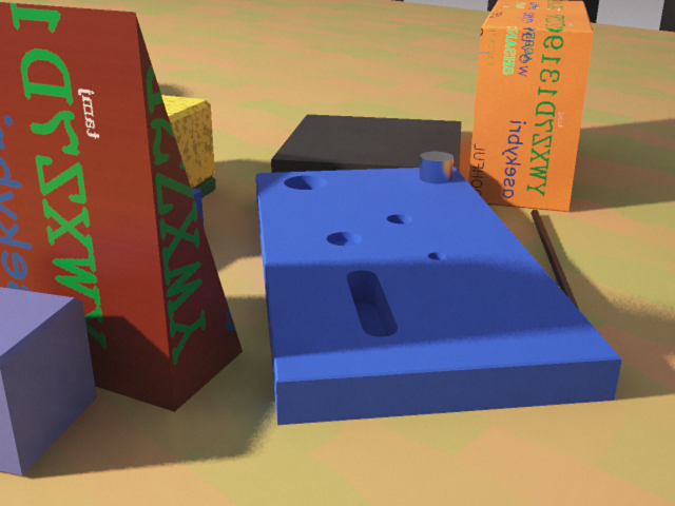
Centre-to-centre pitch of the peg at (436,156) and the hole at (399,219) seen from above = 4.8 cm
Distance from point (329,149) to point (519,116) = 9.8 cm
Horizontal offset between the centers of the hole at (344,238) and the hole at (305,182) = 5.8 cm
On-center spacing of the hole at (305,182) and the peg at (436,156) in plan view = 5.2 cm
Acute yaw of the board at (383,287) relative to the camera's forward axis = 8 degrees
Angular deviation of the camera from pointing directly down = 66 degrees
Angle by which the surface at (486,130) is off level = 90 degrees
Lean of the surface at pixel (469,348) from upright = 90 degrees
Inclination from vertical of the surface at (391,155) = 90 degrees
